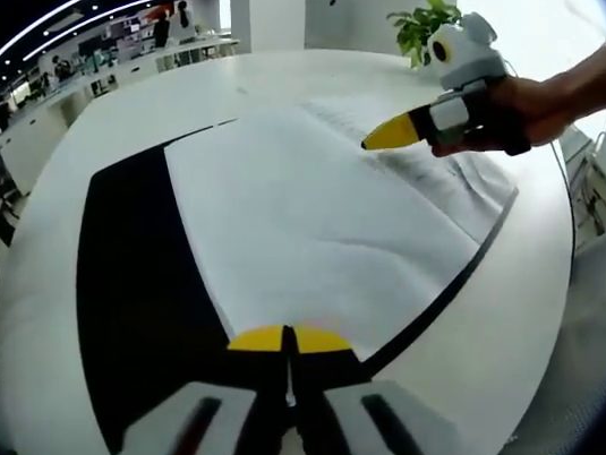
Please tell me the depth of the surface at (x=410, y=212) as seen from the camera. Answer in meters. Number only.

0.180

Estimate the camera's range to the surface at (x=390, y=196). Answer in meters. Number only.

0.191

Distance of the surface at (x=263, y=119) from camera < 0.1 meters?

No

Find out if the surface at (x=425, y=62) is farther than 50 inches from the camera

No

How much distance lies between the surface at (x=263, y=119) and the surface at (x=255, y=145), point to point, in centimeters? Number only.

6.9

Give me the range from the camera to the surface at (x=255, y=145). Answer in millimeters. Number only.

241

